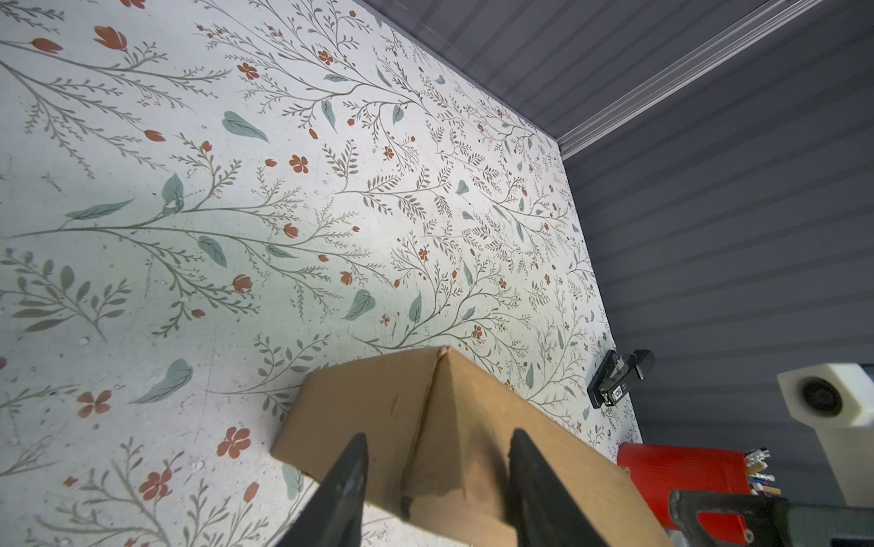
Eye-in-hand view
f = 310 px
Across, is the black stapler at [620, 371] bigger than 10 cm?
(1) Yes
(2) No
(2) No

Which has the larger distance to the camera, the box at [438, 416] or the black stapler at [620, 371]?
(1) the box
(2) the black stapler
(2) the black stapler

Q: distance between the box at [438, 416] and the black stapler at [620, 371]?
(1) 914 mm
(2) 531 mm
(2) 531 mm

